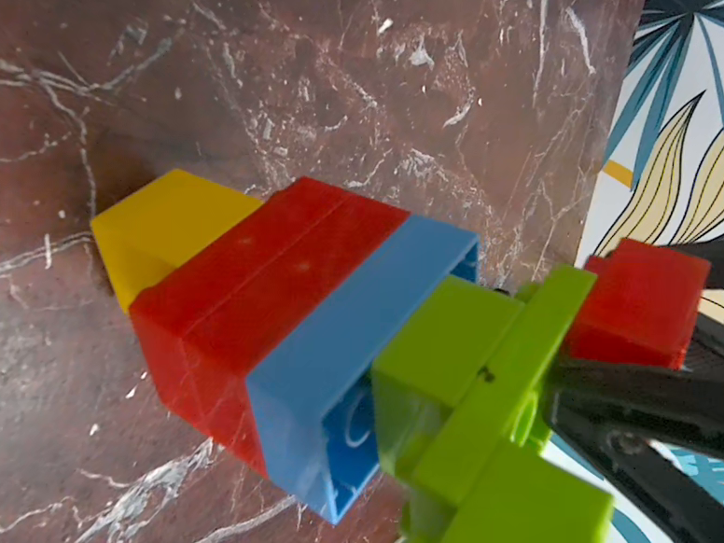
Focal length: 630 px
Give an estimate of the overall length of the small lime-green lego brick near (427, 367).
Answer:
0.037m.
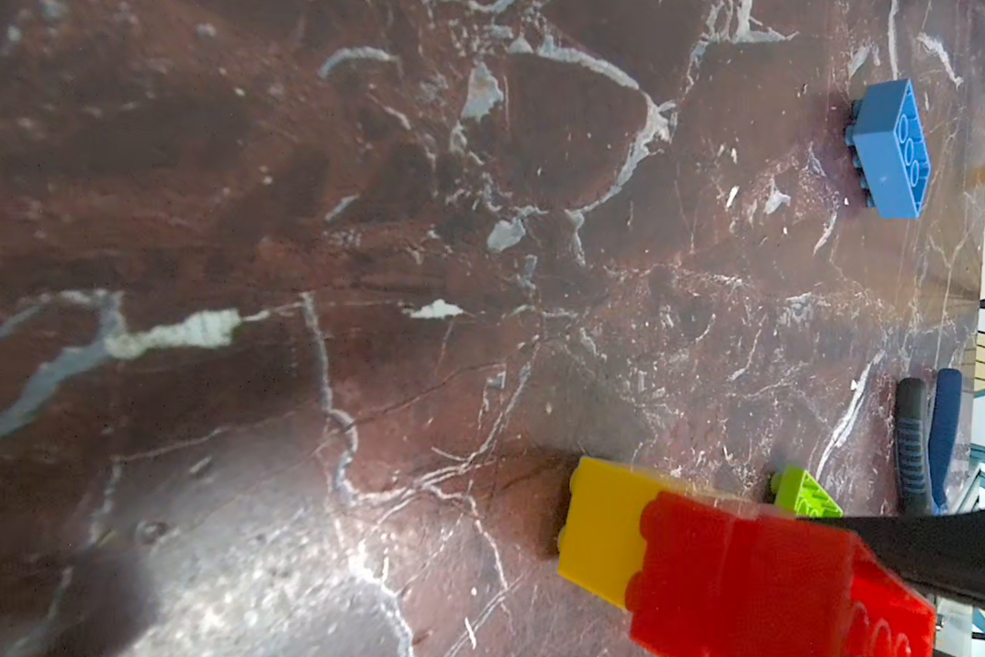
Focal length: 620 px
Give an estimate of the overall length of the blue block.
Answer:
0.069m.
